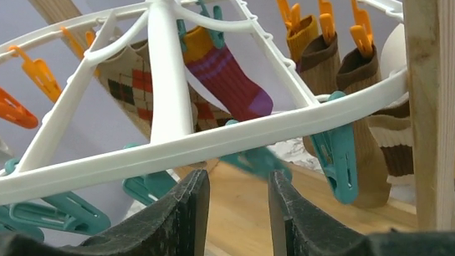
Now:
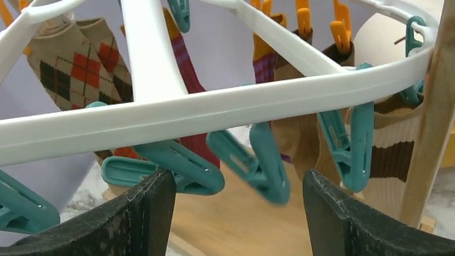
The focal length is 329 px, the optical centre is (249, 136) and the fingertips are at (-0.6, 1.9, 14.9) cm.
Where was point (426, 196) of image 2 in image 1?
[437, 201]
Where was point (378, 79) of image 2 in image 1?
[345, 107]
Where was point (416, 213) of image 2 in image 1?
[431, 219]
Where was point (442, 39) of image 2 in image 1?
[410, 56]
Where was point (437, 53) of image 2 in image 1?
[409, 68]
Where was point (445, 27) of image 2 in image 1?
[409, 45]
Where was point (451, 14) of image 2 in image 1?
[411, 34]
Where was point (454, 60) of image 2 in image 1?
[425, 73]
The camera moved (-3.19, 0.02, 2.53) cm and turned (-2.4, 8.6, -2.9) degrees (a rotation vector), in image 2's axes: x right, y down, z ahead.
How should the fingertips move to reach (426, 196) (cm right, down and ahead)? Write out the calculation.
In image 1: (437, 201)
Lens distortion: small
With the camera's turn undone = (437, 201) rotated by (2.4, -8.6, 2.9) degrees = (372, 190)
Shift in x = 372 - 426 = -54 px
Pixels from centre = 372 - 249 = 123 px
Depth = (focal length * move right - pixels from centre * move ahead) / shift = (329 * (-3.19) - 123 * 2.53) / (-54) = (-1049.51 - 311.19) / (-54) = -1360.7 / (-54) = 25.2 cm
Right of the camera ~ 13.8 cm
Down from the camera ~ 4.6 cm
Offset = (right, down, depth) - fingertips = (13.8, 4.6, 25.2) - (-0.6, 1.9, 14.9) = (14.4, 2.7, 10.3) cm
Is that point where the fingertips would close? no
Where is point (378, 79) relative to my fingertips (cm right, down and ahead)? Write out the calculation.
In image 1: (345, 107)
Lens distortion: small
With the camera's turn undone = (345, 107) rotated by (2.4, -8.6, 2.9) degrees = (295, 98)
Shift in x = 295 - 378 = -83 px
Pixels from centre = 295 - 249 = 46 px
Depth = (focal length * move right - pixels from centre * move ahead) / shift = (329 * (-3.19) - 46 * 2.53) / (-83) = (-1049.51 - 116.38) / (-83) = -1165.89 / (-83) = 14.0 cm
Right of the camera = (x - centre x) * depth / focal length = (378 - 249) * 14.0 / 329 = 5.5 cm
Down from the camera = (y - centre y) * depth / focal length = (79 - 136) * 14.0 / 329 = -2.4 cm
Offset = (right, down, depth) - fingertips = (5.5, -2.4, 14.0) - (-0.6, 1.9, 14.9) = (6.1, -4.3, -0.9) cm
Is that point where the fingertips would close? no
